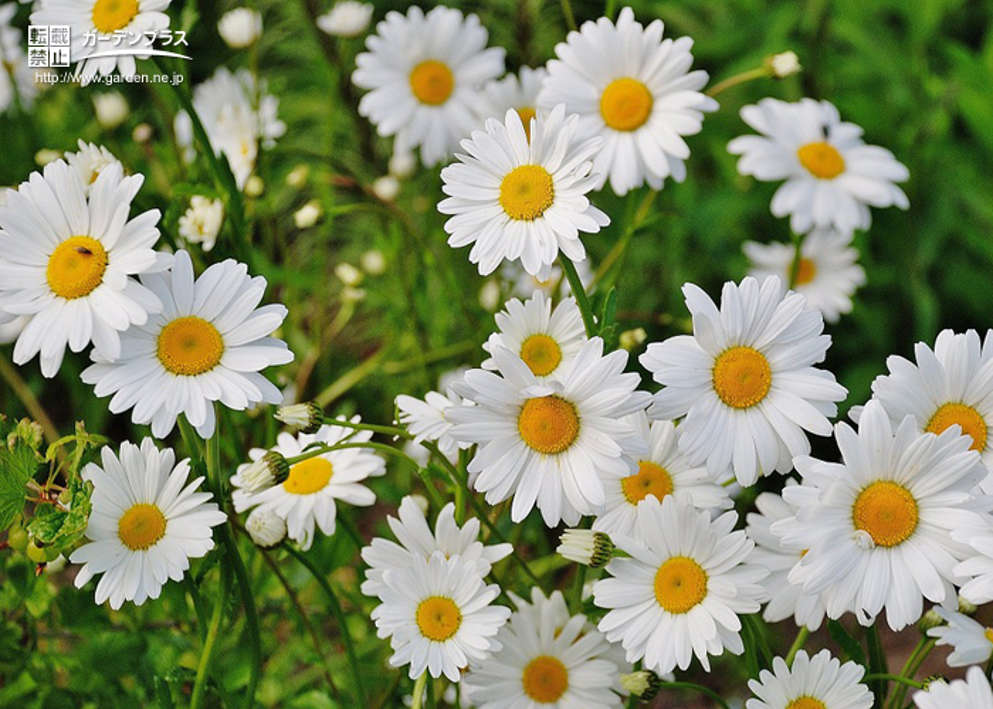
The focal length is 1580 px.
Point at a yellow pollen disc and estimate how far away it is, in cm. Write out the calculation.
Position in the image: (190, 346)
Opposite edges: (158, 346), (223, 345)
Size in pixels = √((223 − 158)² + (346 − 345)²) = 65 px
Physical size ≈ 1.5 cm
Distance from the camera = focal length × physical size / size in pixels = 1580 × 1.5 / 65 = 36.5 cm
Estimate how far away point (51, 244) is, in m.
0.36
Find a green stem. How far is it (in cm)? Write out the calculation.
Position in the image: (579, 295)
Opposite edges: (561, 253), (595, 335)
Size in pixels = √((595 − 561)² + (335 − 253)²) = 89 px
Physical size ≈ 2.1 cm
Distance from the camera = focal length × physical size / size in pixels = 1580 × 2.1 / 89 = 37.3 cm
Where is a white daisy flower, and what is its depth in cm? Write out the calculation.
Position in the image: (883, 518)
Opposite edges: (831, 617), (951, 430)
Size in pixels = √((951 − 831)² + (617 − 430)²) = 222 px
Physical size ≈ 4.8 cm
Distance from the camera = focal length × physical size / size in pixels = 1580 × 4.8 / 222 = 34.2 cm
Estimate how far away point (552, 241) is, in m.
0.36
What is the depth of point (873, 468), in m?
0.34
